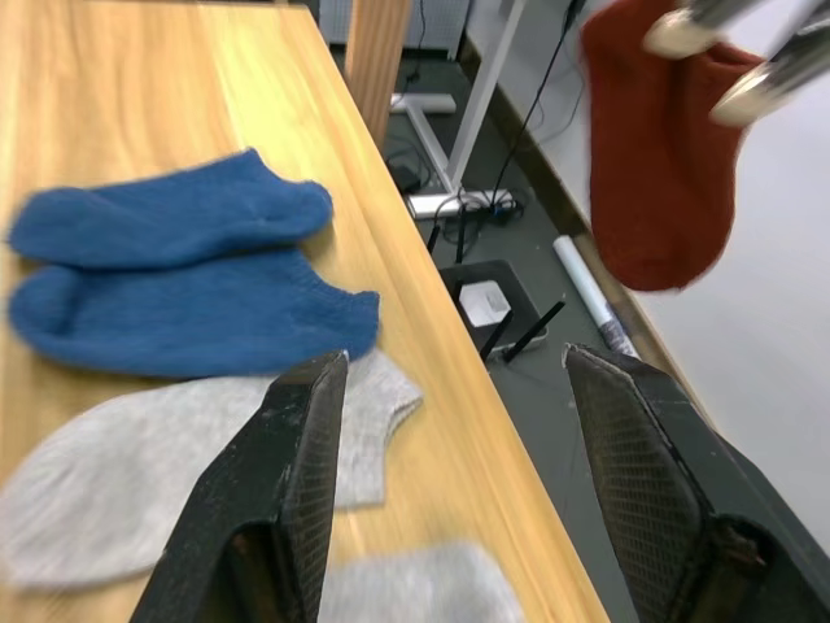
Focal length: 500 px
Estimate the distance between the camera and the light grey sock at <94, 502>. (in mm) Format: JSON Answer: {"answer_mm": 209}
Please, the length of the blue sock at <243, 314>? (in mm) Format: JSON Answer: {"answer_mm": 180}
